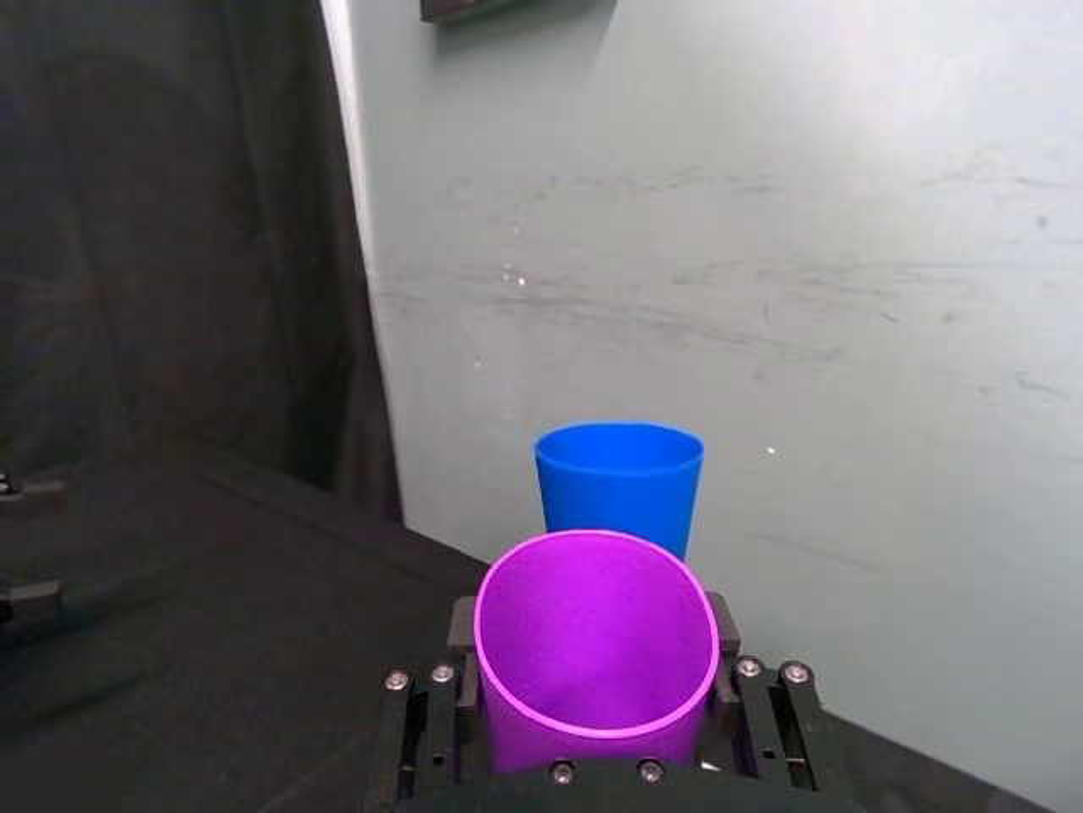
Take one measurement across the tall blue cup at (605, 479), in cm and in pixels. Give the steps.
True size ≈ 5.6 cm
Opposite edges: (536, 466), (694, 496)
Size in pixels = √((694 − 536)² + (496 − 466)²) = 161 px
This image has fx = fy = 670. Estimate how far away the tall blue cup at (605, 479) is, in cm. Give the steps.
Depth = focal length × true size / size in pixels = 670 × 5.6 / 161 = 23.3 cm
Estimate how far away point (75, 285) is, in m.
0.724
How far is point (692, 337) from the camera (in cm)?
65.9
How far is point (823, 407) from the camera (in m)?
0.586
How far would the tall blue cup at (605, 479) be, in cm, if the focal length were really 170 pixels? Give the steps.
Depth = focal length × true size / size in pixels = 170 × 5.6 / 161 = 5.9 cm
